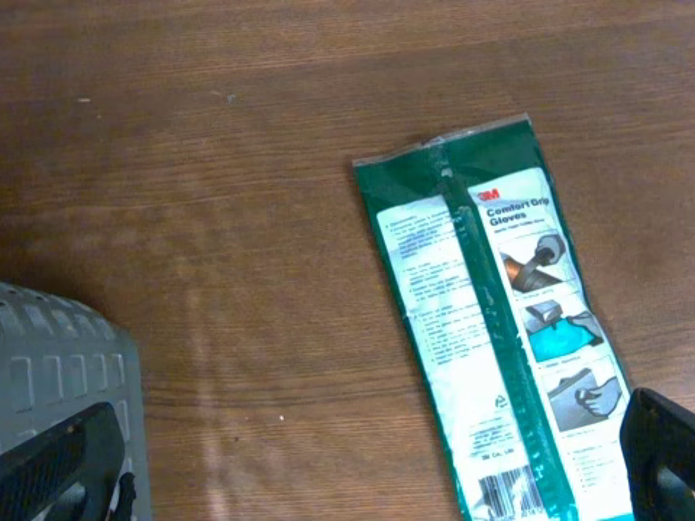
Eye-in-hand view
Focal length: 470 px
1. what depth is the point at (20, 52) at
approximately 0.417 metres
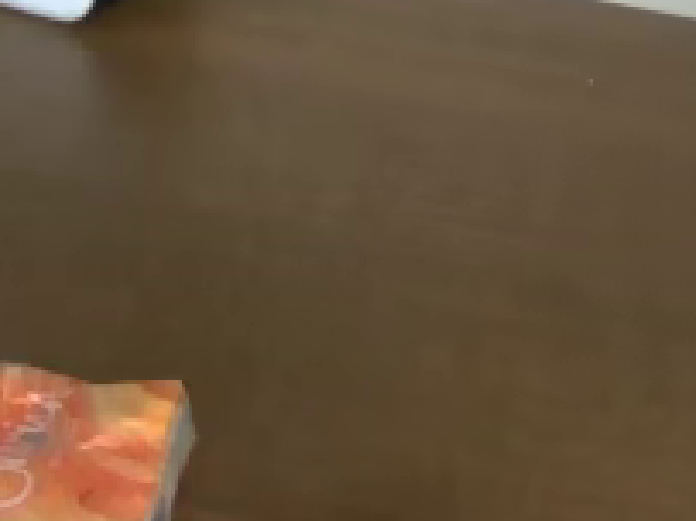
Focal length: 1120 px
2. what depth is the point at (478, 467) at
approximately 0.330 metres
